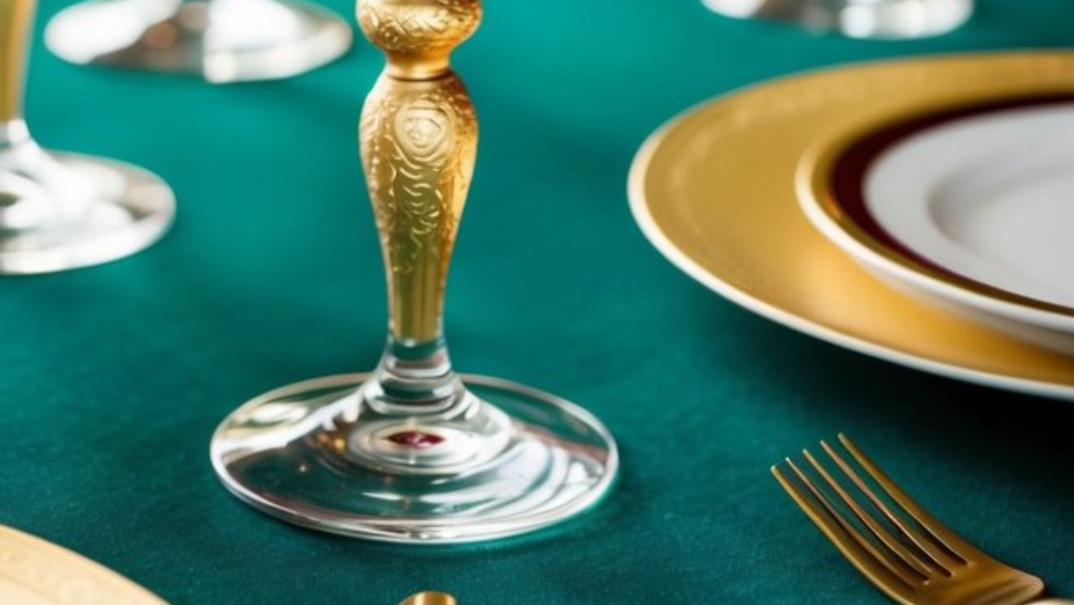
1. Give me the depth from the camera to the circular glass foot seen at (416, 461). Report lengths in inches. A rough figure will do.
It's about 24 inches away.
